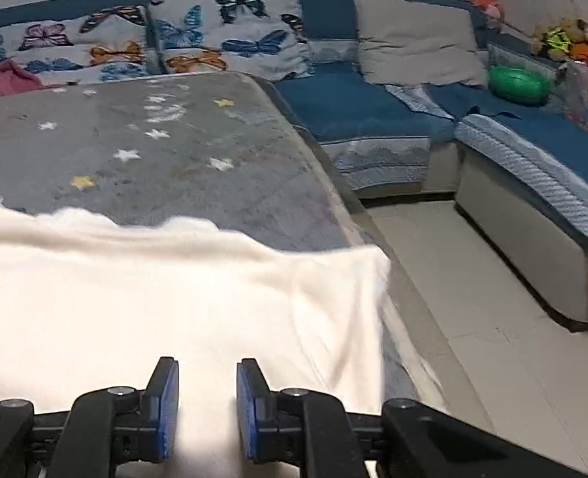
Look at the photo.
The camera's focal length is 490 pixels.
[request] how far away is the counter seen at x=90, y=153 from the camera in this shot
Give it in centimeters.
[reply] 41.4 cm
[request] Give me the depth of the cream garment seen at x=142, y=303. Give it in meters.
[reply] 0.219 m
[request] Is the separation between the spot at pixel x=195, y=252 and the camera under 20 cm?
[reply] no
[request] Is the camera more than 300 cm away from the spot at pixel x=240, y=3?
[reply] no
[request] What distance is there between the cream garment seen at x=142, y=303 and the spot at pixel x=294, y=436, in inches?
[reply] 5.8 in
